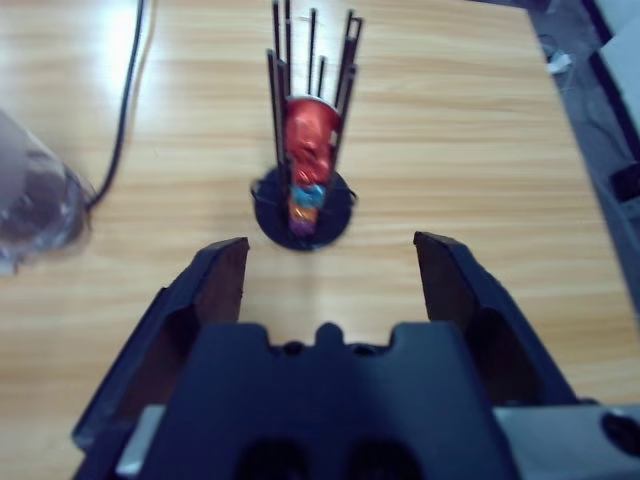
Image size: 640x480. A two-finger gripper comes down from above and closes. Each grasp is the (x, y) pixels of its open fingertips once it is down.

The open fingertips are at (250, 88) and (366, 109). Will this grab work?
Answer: Yes

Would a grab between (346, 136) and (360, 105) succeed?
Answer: Yes

